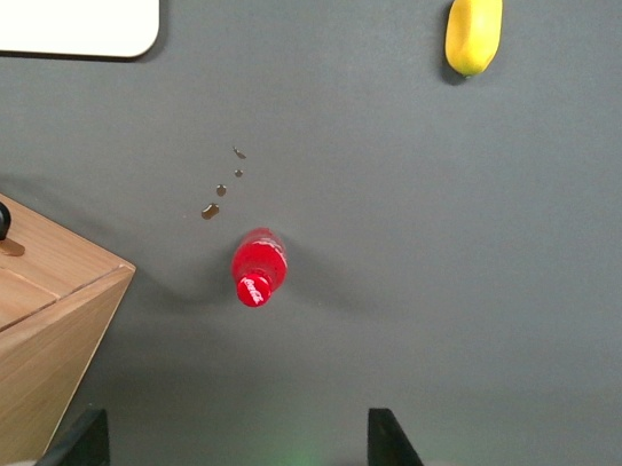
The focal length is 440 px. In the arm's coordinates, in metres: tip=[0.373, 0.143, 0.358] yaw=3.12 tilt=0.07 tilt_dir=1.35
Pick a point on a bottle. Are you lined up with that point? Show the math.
Bottle: at (260, 266)
Spot straight below the gripper: (252, 288)
Error right in the image ≈ 0.006 m
Error up in the image ≈ 0.009 m
Image right, in the arm's axes = (cos(yaw), sin(yaw)) = (cos(3.12), sin(3.12)) = (-1.000, 0.022)
Image up, in the arm's axes = (-sin(yaw), cos(yaw)) = (-0.022, -1.000)
Move = error right · image right + error up · image up = 0.006 · (-1.000, 0.022) + 0.009 · (-0.022, -1.000) = (-0.006, -0.009) m
New position = tip + move = (0.373, 0.143) + (-0.006, -0.009) = (0.367, 0.134) m
Distance to move = √((-0.006)² + (-0.009)²) = 0.011 m
Lined up (within 0.02 m)? 0.011 < 0.02, so yes
